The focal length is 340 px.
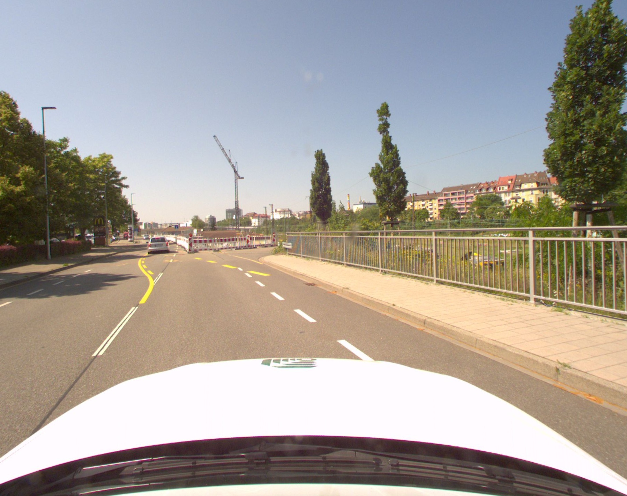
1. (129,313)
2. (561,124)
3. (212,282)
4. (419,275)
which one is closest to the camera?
(129,313)

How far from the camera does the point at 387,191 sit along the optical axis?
13.5 meters

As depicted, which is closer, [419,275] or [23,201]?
[419,275]

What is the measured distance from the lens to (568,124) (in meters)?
7.01

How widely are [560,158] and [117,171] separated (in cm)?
5523

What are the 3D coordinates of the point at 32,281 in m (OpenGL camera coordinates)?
(-10.86, -1.27, -12.22)

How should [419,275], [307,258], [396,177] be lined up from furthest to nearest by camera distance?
[307,258], [396,177], [419,275]

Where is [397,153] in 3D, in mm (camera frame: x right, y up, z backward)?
(3148, 3608, -13182)

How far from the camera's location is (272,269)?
44.7 feet

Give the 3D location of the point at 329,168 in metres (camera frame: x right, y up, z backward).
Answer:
(0.86, 4.69, -20.13)

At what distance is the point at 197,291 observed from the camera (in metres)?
8.94

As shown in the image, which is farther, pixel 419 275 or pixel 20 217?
pixel 20 217

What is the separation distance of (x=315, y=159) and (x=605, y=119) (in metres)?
14.8

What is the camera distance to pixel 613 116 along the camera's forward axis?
6596mm

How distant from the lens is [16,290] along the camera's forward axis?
33.0ft

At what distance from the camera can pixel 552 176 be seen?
7.50 m

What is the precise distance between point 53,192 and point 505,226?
2942 cm

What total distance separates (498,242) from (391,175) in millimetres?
7023

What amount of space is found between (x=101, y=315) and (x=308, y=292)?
4575 millimetres

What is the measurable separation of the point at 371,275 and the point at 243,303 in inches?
169

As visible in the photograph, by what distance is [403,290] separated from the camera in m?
7.72

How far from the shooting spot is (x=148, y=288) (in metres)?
9.31
